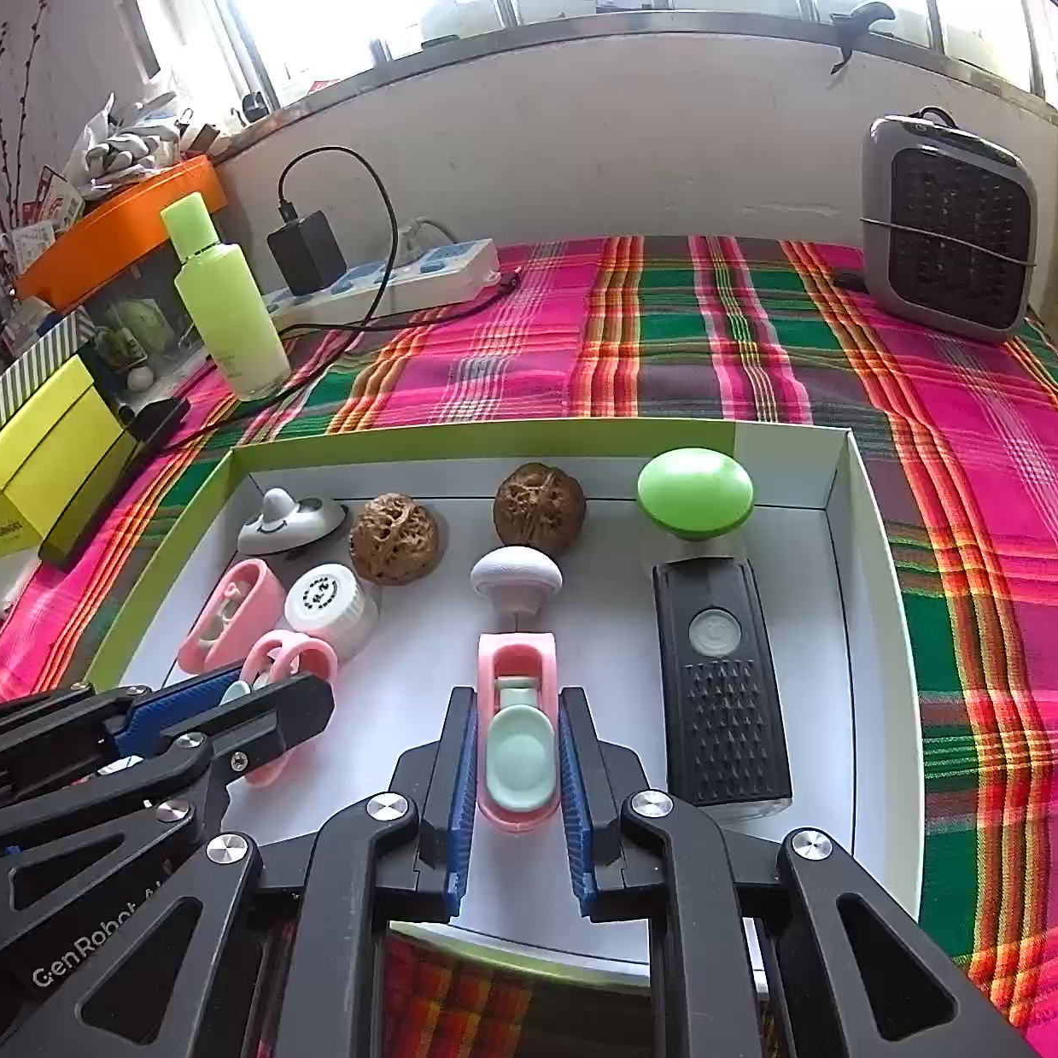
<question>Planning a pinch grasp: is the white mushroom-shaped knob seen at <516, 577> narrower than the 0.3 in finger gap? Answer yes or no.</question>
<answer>No.</answer>
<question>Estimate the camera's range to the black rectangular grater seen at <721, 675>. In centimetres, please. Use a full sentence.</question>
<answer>The camera sees the black rectangular grater seen at <721, 675> at a depth of 11.0 cm.</answer>
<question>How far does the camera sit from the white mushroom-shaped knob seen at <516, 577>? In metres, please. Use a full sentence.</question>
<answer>The range from the camera to the white mushroom-shaped knob seen at <516, 577> is 0.143 m.</answer>
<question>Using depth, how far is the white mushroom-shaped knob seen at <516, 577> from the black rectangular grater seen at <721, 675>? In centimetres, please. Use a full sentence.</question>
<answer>The straight-line distance between the white mushroom-shaped knob seen at <516, 577> and the black rectangular grater seen at <721, 675> is 6.0 cm.</answer>
